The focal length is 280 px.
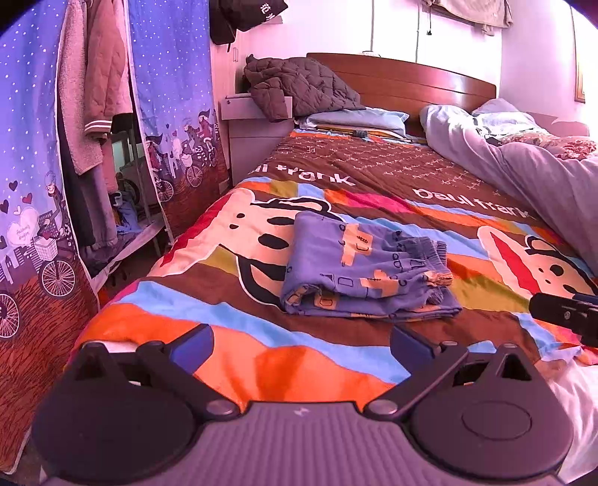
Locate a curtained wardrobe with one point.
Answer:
(56, 168)

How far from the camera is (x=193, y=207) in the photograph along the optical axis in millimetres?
1107

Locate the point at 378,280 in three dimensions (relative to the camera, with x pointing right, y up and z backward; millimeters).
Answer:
(80, -25, -284)

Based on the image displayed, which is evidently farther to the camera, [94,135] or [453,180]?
[453,180]

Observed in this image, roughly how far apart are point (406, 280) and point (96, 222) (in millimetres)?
907

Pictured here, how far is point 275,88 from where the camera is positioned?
1330 mm

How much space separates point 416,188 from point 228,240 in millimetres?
558

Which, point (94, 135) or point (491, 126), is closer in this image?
point (94, 135)

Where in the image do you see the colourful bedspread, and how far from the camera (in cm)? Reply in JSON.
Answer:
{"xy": [262, 359], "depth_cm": 20.3}

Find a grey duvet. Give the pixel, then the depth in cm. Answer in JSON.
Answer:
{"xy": [523, 168], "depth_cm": 65.0}

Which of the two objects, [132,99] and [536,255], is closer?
[536,255]

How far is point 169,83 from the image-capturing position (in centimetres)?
82.4

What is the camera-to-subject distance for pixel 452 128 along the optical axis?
1147mm

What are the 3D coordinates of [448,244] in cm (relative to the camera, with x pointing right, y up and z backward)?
(26.6, 2.2, -45.8)

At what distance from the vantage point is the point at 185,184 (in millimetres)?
1023

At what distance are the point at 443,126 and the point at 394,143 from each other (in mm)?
292

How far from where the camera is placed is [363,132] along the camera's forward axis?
1.406 metres

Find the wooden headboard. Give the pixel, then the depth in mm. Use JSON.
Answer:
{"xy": [411, 80], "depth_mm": 1567}

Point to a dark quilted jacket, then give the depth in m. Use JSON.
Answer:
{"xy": [299, 88], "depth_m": 1.351}

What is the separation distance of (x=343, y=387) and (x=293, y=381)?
0.036 meters

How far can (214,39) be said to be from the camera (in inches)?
43.35

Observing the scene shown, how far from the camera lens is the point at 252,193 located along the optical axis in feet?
1.839
